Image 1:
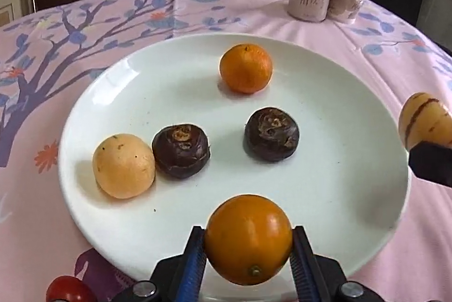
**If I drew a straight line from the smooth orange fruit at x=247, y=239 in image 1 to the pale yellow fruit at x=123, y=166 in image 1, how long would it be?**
4.0 inches

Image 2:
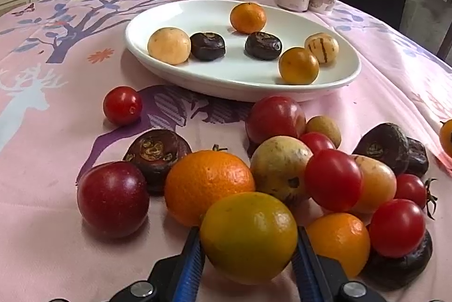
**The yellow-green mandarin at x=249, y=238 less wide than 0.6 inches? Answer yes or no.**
no

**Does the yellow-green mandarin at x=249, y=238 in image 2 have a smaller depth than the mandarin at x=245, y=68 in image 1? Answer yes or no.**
yes

